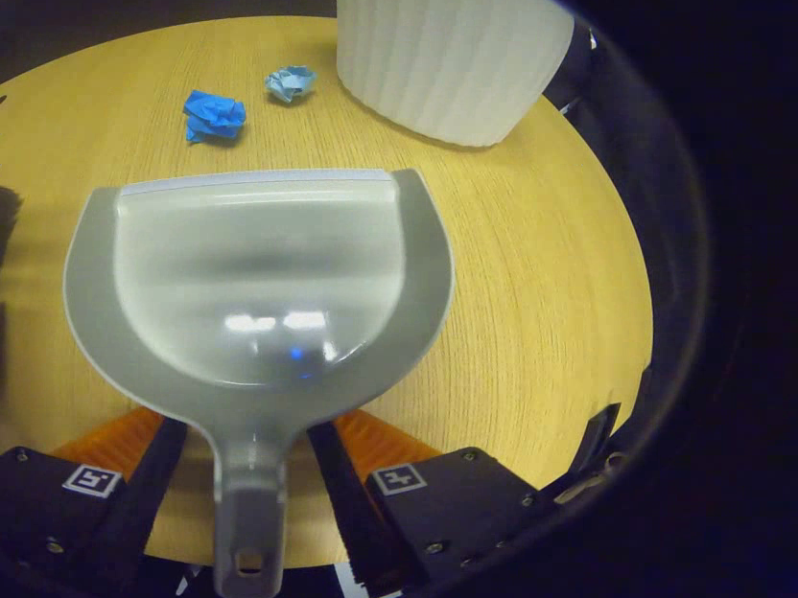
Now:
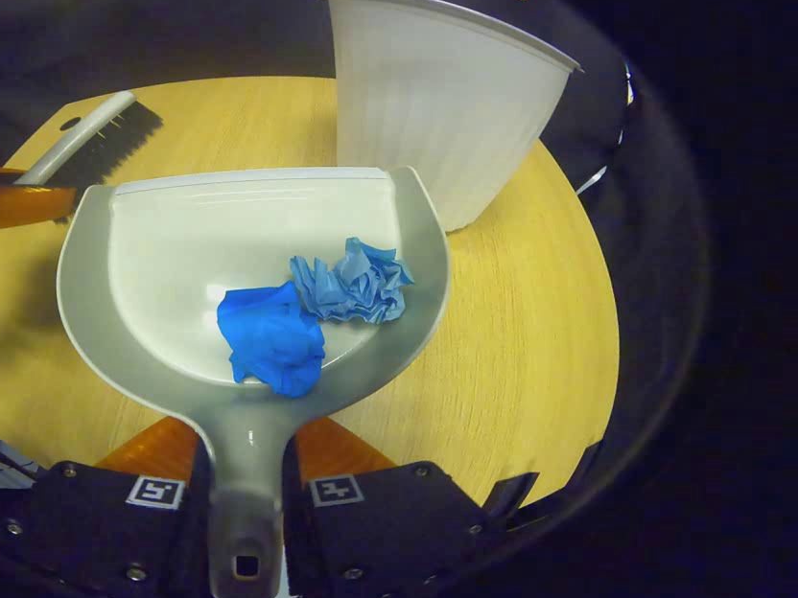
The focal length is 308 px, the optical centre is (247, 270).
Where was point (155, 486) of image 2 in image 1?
on the gripper
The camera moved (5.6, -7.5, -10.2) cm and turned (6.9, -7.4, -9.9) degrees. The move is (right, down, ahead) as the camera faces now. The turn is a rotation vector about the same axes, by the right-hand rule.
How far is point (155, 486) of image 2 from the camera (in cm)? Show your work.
In image 1: it moves with the camera, so can't triangulate
Depth by eye ~ 6.7 cm
